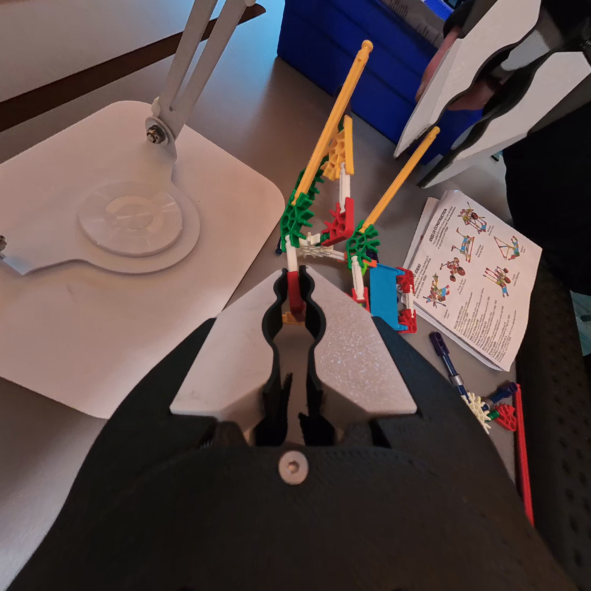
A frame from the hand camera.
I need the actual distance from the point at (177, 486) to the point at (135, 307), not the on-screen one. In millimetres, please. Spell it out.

one hundred forty-three millimetres

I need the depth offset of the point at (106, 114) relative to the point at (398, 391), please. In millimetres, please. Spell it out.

one hundred thirty-six millimetres

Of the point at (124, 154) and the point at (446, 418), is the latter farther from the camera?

nope

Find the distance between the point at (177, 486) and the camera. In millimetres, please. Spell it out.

forty-seven millimetres

